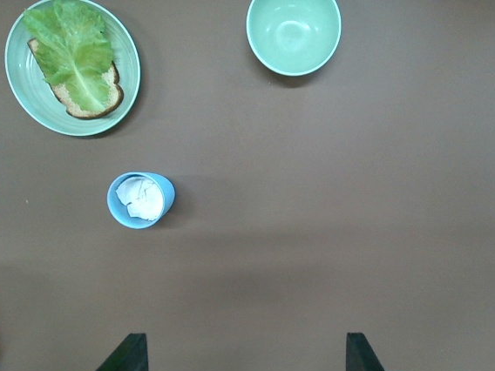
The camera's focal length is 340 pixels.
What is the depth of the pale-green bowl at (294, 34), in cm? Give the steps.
Real span ≈ 13.4 cm
Edges: (247, 38), (339, 38)
Span in pixels = 339 - 247 = 92 px
Distance = focal length · real span / span in pixels = 340 · 13.4 / 92 = 49.5 cm
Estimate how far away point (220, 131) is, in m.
0.55
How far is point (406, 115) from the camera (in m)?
0.55
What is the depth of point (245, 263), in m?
0.59
